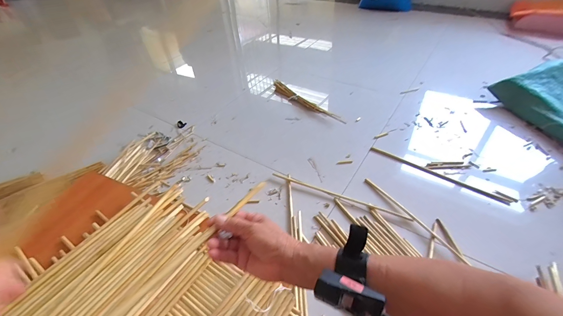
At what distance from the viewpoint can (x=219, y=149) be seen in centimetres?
119.4

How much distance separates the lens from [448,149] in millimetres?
1210

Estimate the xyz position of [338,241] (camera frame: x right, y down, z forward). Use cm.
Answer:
(18.1, 26.3, 87.0)

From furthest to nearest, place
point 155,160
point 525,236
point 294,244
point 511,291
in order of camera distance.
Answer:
point 155,160
point 525,236
point 294,244
point 511,291

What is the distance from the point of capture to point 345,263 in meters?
0.325

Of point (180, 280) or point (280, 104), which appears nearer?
point (180, 280)

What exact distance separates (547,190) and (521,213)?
0.184 metres

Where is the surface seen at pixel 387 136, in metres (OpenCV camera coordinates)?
(0.474, -0.095, 1.227)

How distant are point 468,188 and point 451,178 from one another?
0.265 ft

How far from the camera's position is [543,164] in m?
1.277

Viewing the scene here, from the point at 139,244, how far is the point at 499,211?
45.34 inches

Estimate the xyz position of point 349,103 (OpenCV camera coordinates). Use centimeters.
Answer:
(38.8, -31.0, 157.2)

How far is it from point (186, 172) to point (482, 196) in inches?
43.90

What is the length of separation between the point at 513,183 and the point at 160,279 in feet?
4.121

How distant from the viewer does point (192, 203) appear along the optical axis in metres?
1.000

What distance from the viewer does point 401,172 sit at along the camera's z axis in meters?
1.108

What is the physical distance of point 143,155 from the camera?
115.8cm

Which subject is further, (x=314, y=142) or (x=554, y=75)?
(x=554, y=75)

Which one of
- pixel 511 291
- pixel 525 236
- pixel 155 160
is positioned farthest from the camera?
pixel 155 160

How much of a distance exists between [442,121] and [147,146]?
1.385 metres

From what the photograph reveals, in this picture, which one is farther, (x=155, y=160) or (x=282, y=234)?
(x=155, y=160)

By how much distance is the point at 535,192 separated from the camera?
103.3 cm

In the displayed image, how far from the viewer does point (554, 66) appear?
144.6 cm
